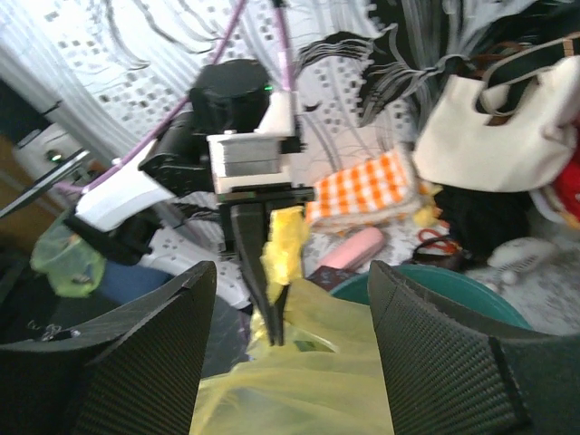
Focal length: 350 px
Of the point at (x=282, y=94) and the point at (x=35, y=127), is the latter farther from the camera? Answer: yes
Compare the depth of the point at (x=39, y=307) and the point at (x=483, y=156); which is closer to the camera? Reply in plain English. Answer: Of the point at (x=39, y=307) and the point at (x=483, y=156), the camera is closer to the point at (x=483, y=156).
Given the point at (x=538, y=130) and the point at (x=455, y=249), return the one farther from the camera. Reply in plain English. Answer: Checking the point at (x=538, y=130) against the point at (x=455, y=249), the farther from the camera turns out to be the point at (x=455, y=249).
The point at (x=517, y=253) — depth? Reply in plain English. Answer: The point at (x=517, y=253) lies at roughly 0.566 m from the camera.
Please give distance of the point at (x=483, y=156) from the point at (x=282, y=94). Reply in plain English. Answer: Measured in 3D, the distance from the point at (x=483, y=156) to the point at (x=282, y=94) is 0.520 m.
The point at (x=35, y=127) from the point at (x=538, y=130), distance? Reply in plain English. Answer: The real-world distance between the point at (x=35, y=127) and the point at (x=538, y=130) is approximately 1.032 m.
